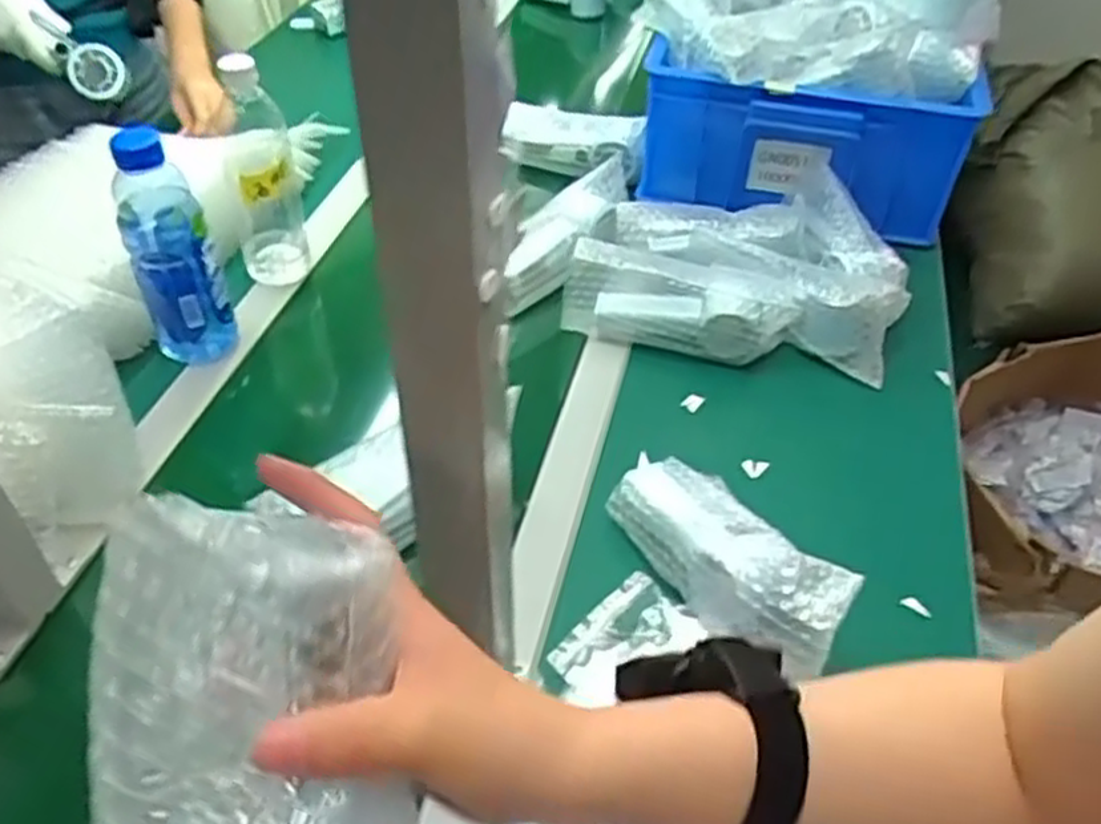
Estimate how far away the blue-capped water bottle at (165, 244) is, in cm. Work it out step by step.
Endpoints: (131, 125), (204, 363)
True size ~ 21.7 cm
Apparent size = sqrt((204 - 131)**2 + (363 - 125)**2) = 249 px
Focal length ~ 910 px
Distance = focal length * true size / apparent size = 910 * 21.7 / 249 = 79.3 cm
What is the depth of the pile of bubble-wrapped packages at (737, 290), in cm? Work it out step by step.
Endpoints: (576, 241), (911, 299)
True size ~ 34.0 cm
Apparent size = sqrt((911 - 576)**2 + (299 - 241)**2) = 340 px
Distance = focal length * true size / apparent size = 910 * 34.0 / 340 = 91.0 cm
